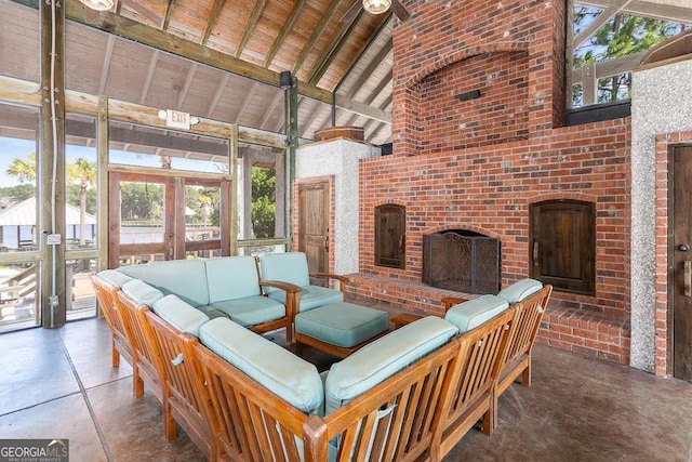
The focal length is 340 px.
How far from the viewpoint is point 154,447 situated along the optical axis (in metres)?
1.96

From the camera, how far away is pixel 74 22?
13.7ft

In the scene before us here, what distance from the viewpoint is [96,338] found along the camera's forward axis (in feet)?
12.1

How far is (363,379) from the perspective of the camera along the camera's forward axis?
113 cm

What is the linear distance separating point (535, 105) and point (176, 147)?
16.3 feet

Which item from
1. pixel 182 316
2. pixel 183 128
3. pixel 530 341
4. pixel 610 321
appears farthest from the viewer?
pixel 183 128

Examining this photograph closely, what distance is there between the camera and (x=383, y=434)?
1234mm

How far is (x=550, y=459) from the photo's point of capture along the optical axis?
187 cm

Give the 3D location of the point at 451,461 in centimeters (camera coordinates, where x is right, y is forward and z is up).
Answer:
(58, 185, -126)

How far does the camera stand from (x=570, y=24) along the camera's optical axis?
4324 mm

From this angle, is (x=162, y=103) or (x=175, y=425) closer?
(x=175, y=425)

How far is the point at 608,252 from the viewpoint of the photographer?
3434 mm

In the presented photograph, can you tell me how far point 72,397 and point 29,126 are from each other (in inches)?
132

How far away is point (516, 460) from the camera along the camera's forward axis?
6.08ft

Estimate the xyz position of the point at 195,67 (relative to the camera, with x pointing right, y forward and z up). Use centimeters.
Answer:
(-241, 538, 261)

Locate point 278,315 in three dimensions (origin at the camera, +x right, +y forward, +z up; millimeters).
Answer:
(-660, 3289, -824)

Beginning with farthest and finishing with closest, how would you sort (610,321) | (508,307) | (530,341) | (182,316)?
(610,321) → (530,341) → (508,307) → (182,316)

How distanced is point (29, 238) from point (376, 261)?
180 inches

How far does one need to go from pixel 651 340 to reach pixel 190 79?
6.58 metres

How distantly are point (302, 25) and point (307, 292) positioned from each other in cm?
477

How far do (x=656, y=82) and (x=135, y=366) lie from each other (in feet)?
15.4

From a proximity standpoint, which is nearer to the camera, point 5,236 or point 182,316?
point 182,316

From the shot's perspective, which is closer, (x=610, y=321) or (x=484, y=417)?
(x=484, y=417)
